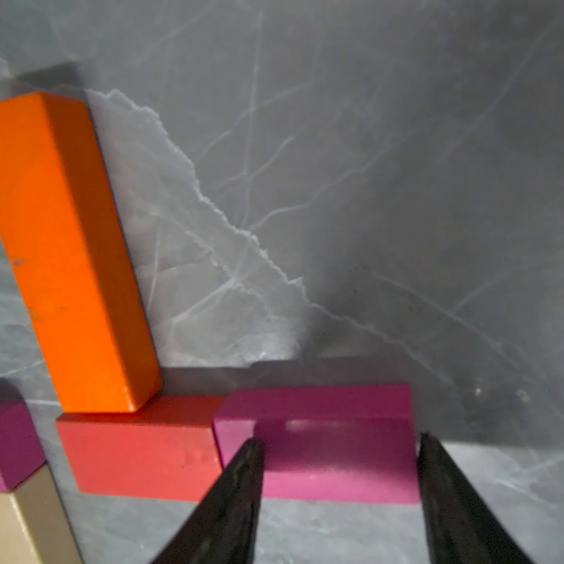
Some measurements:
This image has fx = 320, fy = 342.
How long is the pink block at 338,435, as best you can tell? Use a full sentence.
The span of the pink block at 338,435 along its longest direction is 59 millimetres.
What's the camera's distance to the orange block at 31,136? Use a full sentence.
The z-distance from the camera to the orange block at 31,136 is 84 millimetres.
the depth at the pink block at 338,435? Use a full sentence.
The range from the camera to the pink block at 338,435 is 90 millimetres.
